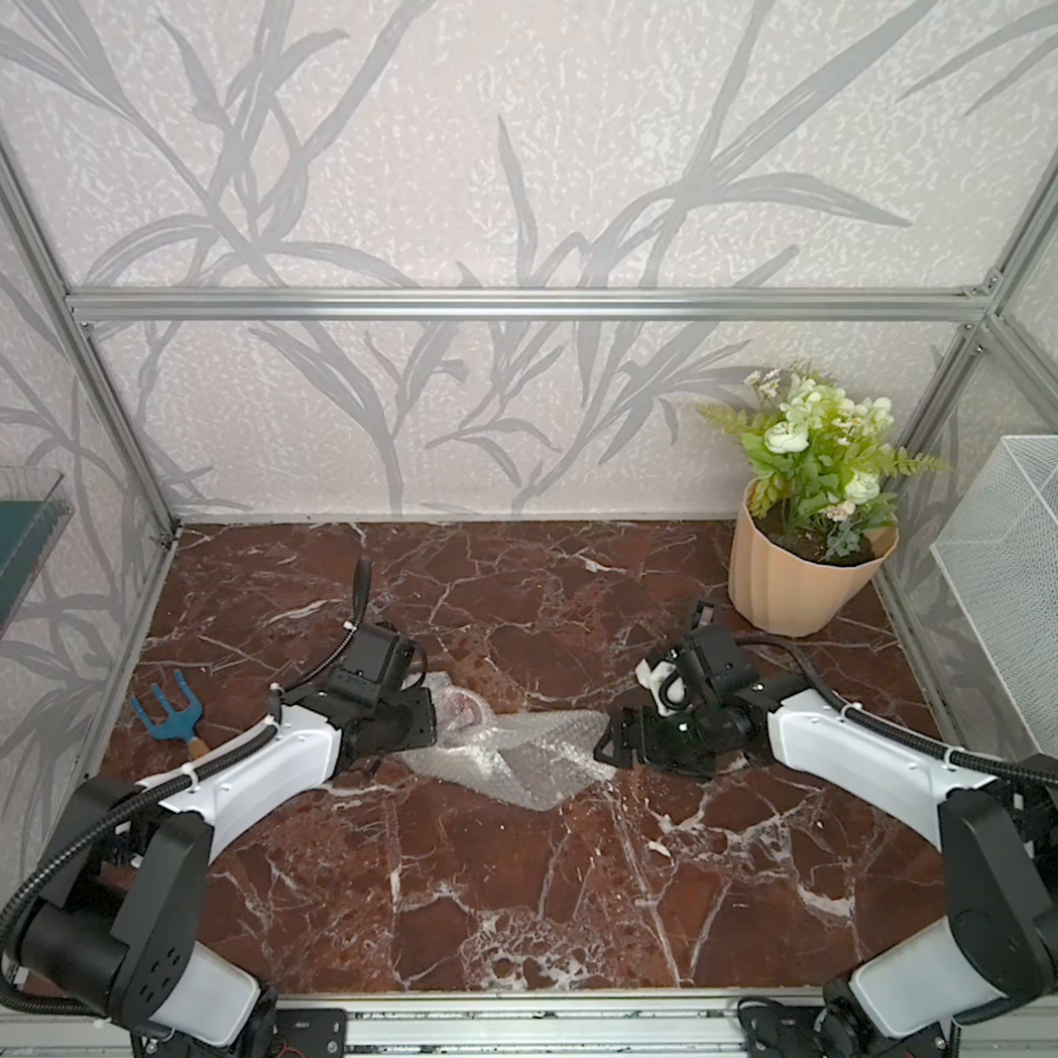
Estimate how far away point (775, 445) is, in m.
0.912
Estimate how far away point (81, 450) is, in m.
1.038
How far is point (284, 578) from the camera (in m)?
1.159
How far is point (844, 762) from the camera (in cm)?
57.7
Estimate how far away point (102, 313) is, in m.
0.952
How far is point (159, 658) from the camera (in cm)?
107.1
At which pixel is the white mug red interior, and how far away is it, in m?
(461, 713), 0.918 m
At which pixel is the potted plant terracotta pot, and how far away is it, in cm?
(815, 517), 103.5 cm
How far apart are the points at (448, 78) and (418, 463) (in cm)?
53.5
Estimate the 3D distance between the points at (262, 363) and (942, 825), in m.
0.961
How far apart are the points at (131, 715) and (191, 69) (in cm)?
76.9
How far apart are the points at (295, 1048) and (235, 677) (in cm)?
47.5
